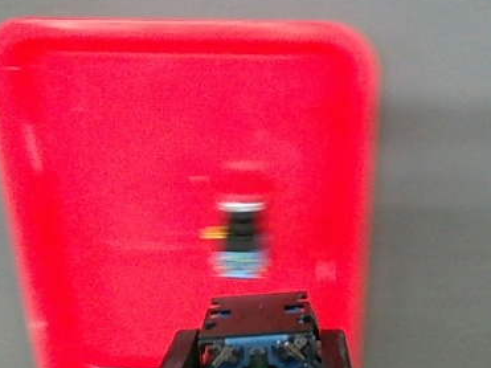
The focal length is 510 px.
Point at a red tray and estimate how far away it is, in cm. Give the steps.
Location: (133, 125)
Edge pixels: (8, 213), (368, 213)
Size in the image = 368 − 8 = 360 px
True size ≈ 27.3 cm
Depth = focal length × true size ÷ size in the image = 510 × 27.3 ÷ 360 = 38.7 cm
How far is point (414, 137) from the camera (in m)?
0.39
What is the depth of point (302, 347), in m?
0.14
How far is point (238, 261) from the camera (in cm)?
39.1
